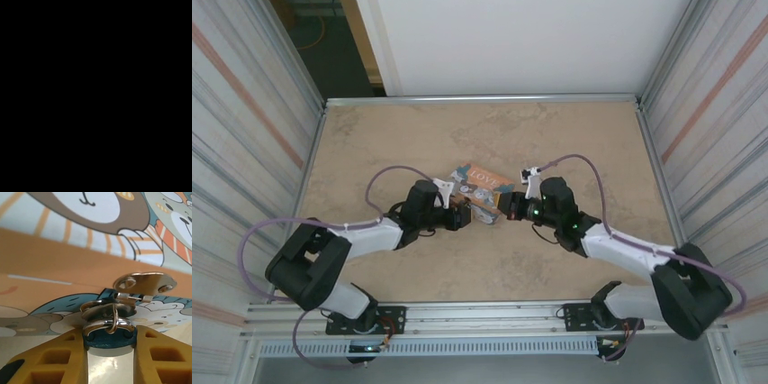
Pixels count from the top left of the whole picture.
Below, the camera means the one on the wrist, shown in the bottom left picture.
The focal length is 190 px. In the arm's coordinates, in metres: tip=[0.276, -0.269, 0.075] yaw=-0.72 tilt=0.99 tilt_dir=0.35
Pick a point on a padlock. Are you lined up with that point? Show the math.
Padlock: at (110, 343)
Where the gripper would land if lowered straight down: (109, 336)
Error right in the picture ~ -0.008 m
Error up in the picture ~ -0.003 m
Picture right, in the arm's axes = (cos(yaw), sin(yaw)) = (cos(-0.72), sin(-0.72)) = (0.752, -0.659)
Picture up, in the arm's axes = (-sin(yaw), cos(yaw)) = (0.659, 0.752)
Move = error right * picture right + error up * picture up = -0.008 * (0.752, -0.659) + (-0.003) * (0.659, 0.752) = (-0.008, 0.003) m
Goal = tip + move = (0.276, -0.269) + (-0.008, 0.003) = (0.268, -0.266) m
Length of the move = sqrt((-0.008)**2 + 0.003**2) = 0.009 m
Lined up (within 0.02 m)? 0.009 < 0.02, so yes
